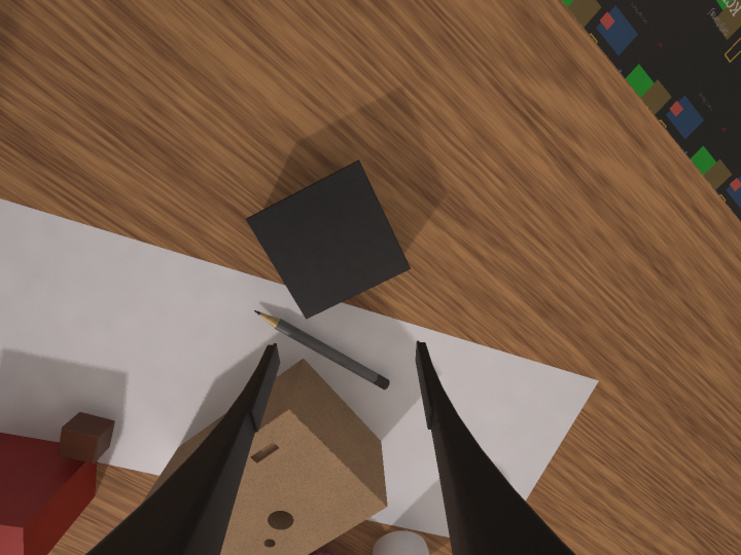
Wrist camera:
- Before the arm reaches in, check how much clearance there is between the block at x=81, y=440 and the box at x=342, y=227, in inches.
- 9.4in
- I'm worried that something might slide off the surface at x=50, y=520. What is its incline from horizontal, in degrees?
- 90 degrees
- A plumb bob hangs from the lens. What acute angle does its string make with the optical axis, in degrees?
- 17 degrees
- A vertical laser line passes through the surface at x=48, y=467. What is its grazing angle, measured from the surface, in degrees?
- 0 degrees
